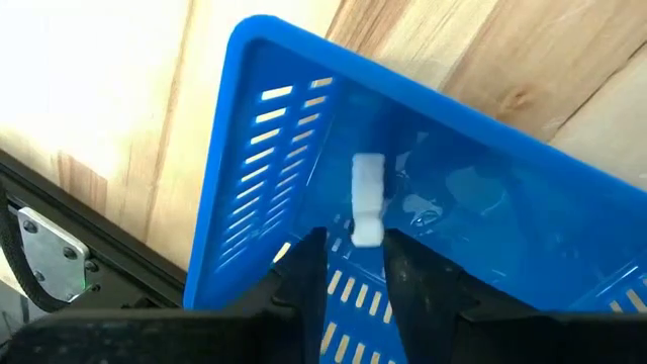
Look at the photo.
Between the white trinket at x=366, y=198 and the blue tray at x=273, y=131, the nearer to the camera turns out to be the blue tray.
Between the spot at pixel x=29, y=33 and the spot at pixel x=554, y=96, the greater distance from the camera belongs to the spot at pixel x=29, y=33.
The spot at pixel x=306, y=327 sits six centimetres from the camera.
